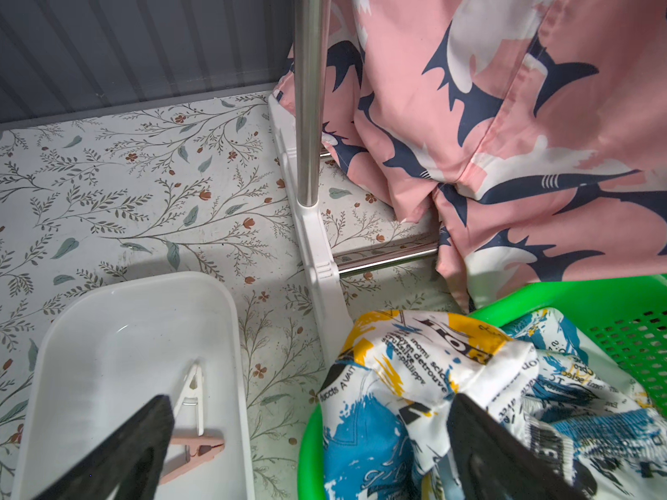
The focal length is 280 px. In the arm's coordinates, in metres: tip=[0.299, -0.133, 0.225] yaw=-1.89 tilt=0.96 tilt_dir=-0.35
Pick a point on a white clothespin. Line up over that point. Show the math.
White clothespin: at (190, 398)
Going straight down, the gripper lands at: (301, 410)
Error right in the picture ~ -0.107 m
Error up in the picture ~ 0.010 m
Picture right, in the arm's axes = (cos(yaw), sin(yaw)) = (cos(-1.89), sin(-1.89)) = (-0.314, -0.949)
Picture up, in the arm's axes = (-sin(yaw), cos(yaw)) = (0.949, -0.314)
Move = error right * picture right + error up * picture up = -0.107 * (-0.314, -0.949) + 0.010 * (0.949, -0.314) = (0.043, 0.098) m
New position = tip + move = (0.299, -0.133) + (0.043, 0.098) = (0.342, -0.035) m
Distance to move = sqrt(0.043**2 + 0.098**2) = 0.107 m
Lined up before moving (within 0.02 m)? 0.107 >= 0.02, so no
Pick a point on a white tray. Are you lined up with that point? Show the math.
White tray: at (124, 342)
Going straight down, the gripper lands at: (301, 410)
Error right in the picture ~ -0.186 m
Error up in the picture ~ 0.060 m
Picture right, in the arm's axes = (cos(yaw), sin(yaw)) = (cos(-1.89), sin(-1.89)) = (-0.314, -0.949)
Picture up, in the arm's axes = (-sin(yaw), cos(yaw)) = (0.949, -0.314)
Move = error right * picture right + error up * picture up = -0.186 * (-0.314, -0.949) + 0.060 * (0.949, -0.314) = (0.115, 0.158) m
New position = tip + move = (0.299, -0.133) + (0.115, 0.158) = (0.414, 0.025) m
Distance to move = sqrt(0.115**2 + 0.158**2) = 0.195 m
Lined up (within 0.02 m)? 0.195 >= 0.02, so no
